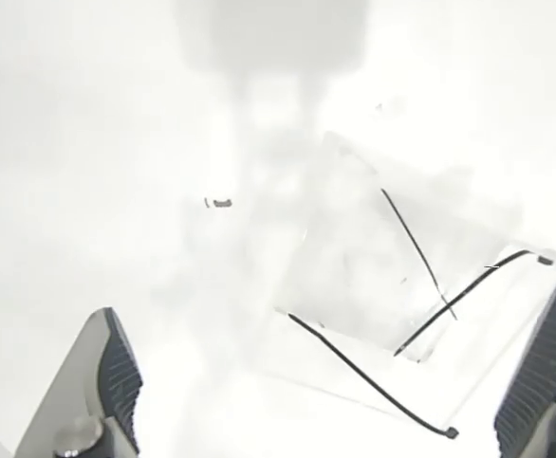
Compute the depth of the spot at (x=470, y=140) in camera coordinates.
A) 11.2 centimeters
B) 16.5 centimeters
B)
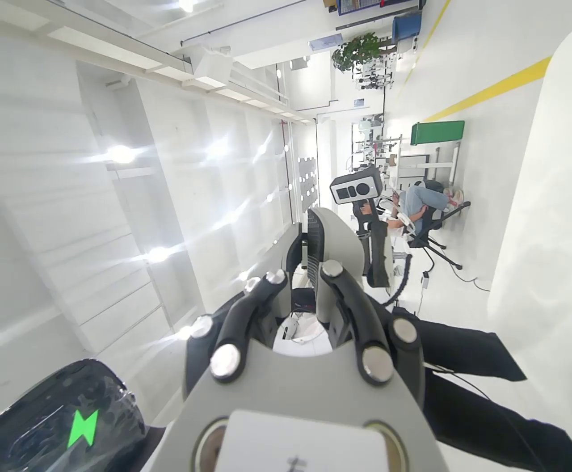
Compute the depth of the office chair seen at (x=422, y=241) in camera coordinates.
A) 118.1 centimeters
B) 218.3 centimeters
B)
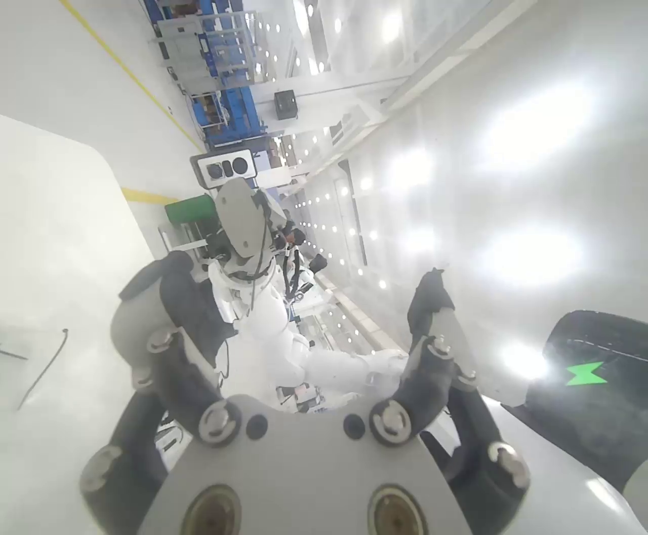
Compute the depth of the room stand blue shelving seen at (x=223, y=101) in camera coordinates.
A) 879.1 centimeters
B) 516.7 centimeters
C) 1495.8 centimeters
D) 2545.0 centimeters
B)
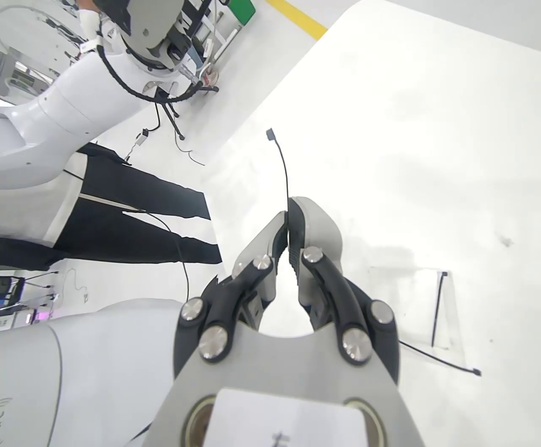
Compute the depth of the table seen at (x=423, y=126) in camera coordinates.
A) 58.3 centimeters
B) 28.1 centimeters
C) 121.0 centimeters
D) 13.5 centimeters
B)
